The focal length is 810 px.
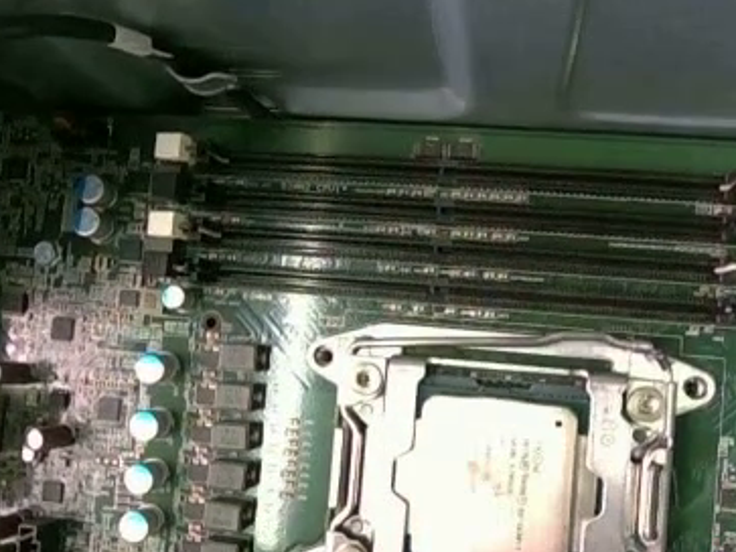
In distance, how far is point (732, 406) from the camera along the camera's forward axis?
0.623ft

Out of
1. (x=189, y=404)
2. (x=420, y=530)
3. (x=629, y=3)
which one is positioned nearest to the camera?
(x=629, y=3)

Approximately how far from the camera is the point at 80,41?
17.8 centimetres

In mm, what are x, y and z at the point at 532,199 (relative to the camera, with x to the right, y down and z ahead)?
(42, -19, 203)

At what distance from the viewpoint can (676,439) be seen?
19.1 centimetres

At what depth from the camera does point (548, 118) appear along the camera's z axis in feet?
0.657

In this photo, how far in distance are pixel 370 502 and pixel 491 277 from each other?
6.4 centimetres

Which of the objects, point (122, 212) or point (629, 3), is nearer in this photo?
point (629, 3)

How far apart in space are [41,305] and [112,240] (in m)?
0.027

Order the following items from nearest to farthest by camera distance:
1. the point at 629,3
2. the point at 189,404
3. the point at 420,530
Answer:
the point at 629,3
the point at 420,530
the point at 189,404

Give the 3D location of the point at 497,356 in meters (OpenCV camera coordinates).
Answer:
(0.032, 0.020, 0.199)

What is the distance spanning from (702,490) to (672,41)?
0.347 feet

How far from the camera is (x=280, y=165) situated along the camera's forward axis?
215 millimetres

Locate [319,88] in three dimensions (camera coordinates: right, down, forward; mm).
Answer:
(-12, -47, 206)

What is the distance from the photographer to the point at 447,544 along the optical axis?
19.1cm

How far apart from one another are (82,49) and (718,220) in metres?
0.154

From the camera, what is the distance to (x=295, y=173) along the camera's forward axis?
0.214 m

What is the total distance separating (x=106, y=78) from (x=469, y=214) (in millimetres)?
96

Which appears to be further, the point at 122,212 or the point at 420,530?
the point at 122,212

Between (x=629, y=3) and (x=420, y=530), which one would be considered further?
(x=420, y=530)

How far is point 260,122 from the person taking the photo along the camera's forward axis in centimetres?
21.9

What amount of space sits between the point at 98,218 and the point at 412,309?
0.086m

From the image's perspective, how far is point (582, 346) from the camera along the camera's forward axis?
0.196m
